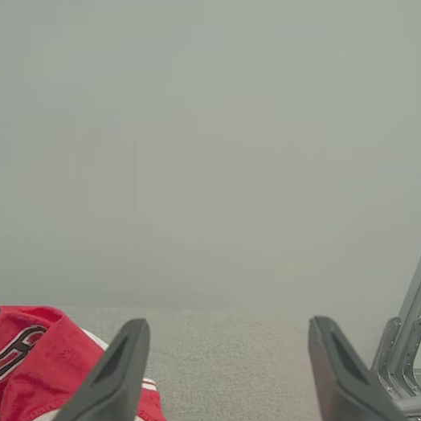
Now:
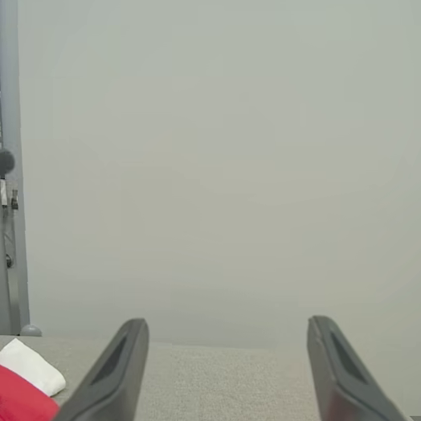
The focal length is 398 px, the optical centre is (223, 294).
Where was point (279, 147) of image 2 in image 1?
[216, 104]
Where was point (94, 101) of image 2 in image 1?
[14, 48]
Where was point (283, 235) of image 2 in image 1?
[222, 196]
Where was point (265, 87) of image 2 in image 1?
[200, 40]
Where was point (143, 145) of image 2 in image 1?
[71, 97]
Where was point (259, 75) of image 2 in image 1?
[193, 26]
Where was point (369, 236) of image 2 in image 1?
[307, 198]
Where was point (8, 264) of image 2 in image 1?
out of view
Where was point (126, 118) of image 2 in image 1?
[51, 68]
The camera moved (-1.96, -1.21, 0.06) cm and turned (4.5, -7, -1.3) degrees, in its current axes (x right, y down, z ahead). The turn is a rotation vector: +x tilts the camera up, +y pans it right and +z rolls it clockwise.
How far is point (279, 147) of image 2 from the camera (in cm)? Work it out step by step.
In image 1: (216, 104)
Lens distortion: small
Corrected for the turn = (216, 104) rotated by (-4.5, 7, 1.3) degrees = (268, 141)
Parallax in x = 268 - 279 = -11 px
Pixels from centre = 268 - 223 = 45 px
Depth = (focal length × move right - pixels from centre × move ahead) / parallax = (398 × (-1.96) - 45 × 0.06) / (-11) = (-780.08 - 2.7) / (-11) = -782.78 / (-11) = 71.2 cm
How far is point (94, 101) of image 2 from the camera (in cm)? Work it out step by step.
In image 1: (14, 48)
Lens distortion: too large to triangulate
Depth ≈ 64.7 cm
